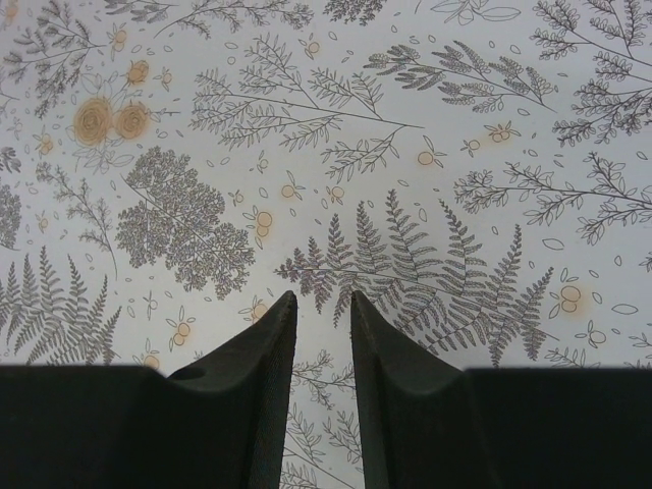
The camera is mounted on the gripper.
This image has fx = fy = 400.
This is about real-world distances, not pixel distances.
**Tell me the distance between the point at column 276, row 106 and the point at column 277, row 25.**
5.7 centimetres

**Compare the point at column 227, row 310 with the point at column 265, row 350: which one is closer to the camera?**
The point at column 265, row 350

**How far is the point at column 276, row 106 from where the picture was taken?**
26.7 centimetres

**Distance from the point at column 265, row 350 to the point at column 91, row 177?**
29.5 centimetres

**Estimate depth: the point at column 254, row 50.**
27.6 centimetres

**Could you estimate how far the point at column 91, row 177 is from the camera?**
31.4 centimetres

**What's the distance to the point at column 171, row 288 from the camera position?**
28.2 centimetres

